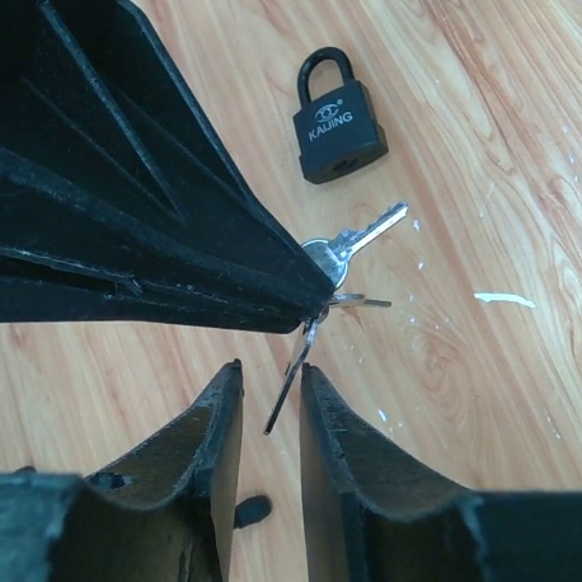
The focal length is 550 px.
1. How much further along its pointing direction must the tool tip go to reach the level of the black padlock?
~23.0 cm
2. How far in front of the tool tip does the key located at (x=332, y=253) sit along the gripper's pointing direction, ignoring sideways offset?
~1.4 cm
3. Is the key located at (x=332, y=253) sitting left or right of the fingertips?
right
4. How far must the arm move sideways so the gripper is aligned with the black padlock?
right by 4.1 cm
